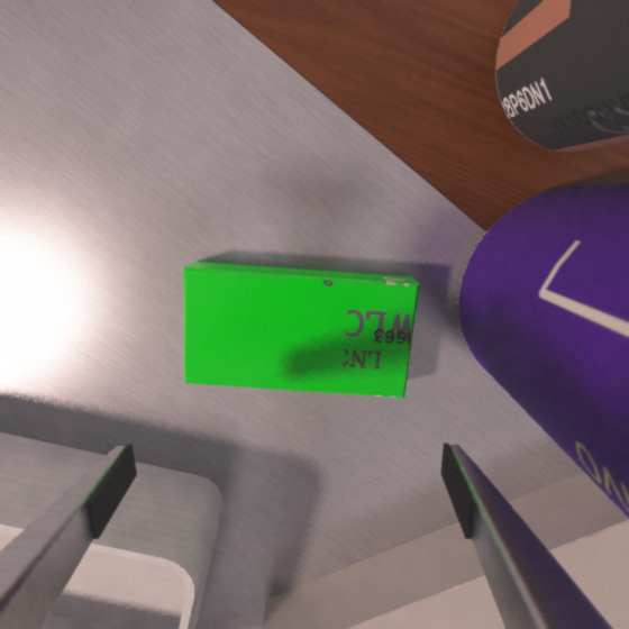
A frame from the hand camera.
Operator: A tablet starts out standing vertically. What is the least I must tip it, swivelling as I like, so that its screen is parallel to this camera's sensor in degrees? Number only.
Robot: 75
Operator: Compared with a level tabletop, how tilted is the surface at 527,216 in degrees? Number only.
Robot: 90
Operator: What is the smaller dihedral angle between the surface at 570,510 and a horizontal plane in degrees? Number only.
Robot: 90
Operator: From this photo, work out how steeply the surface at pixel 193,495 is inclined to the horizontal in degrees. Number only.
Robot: 90
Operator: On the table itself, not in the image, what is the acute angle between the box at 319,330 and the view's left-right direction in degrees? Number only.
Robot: 4
